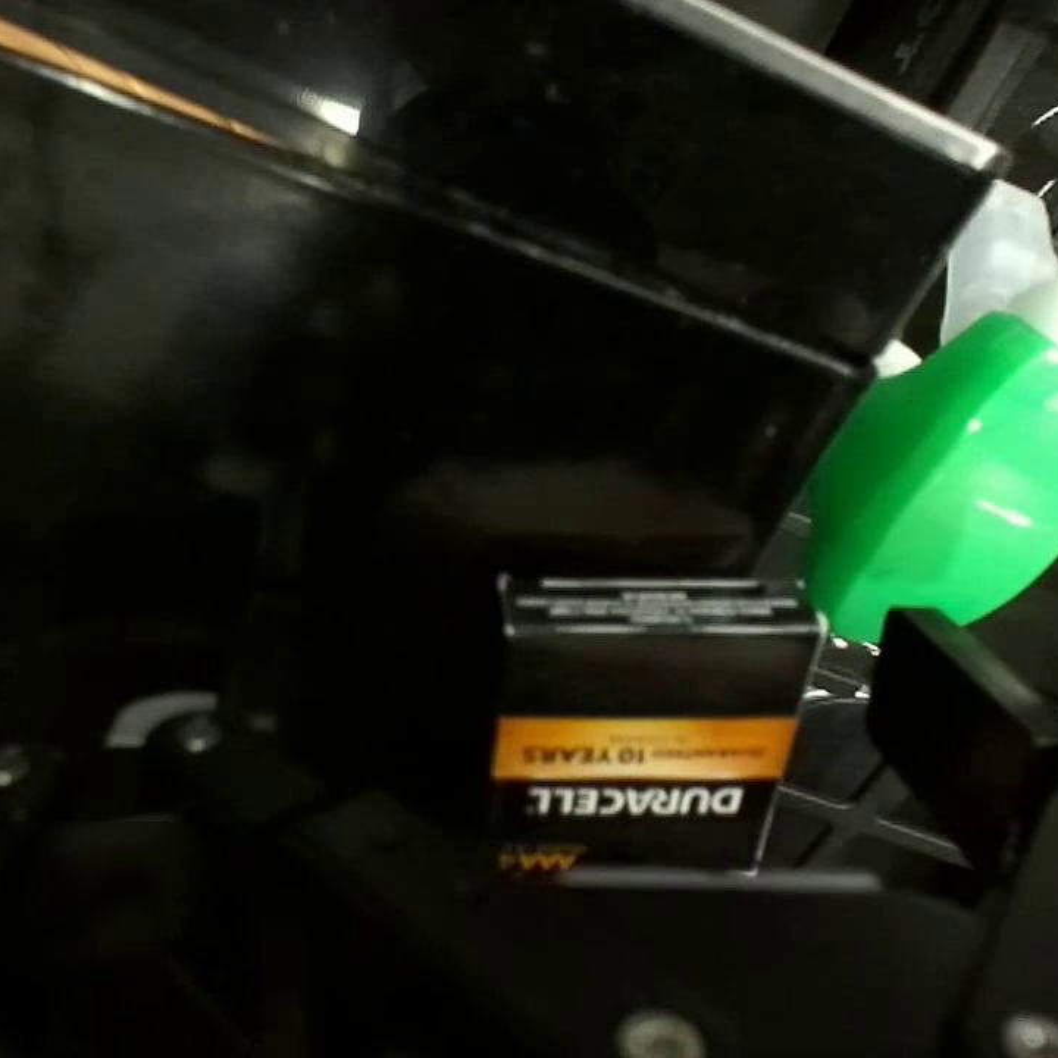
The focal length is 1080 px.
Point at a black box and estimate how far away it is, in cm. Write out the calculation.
Pixel: (660, 666)
Endpoints: (498, 724), (794, 728)
Size in pixels = sqrt((794 - 498)^2 + (728 - 724)^2) = 296 px
Real size: about 4.2 cm
Distance = focal length * real size / size in pixels = 1080 * 4.2 / 296 = 15.3 cm
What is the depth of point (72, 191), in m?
0.126
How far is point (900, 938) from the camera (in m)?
0.090
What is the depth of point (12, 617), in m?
0.157
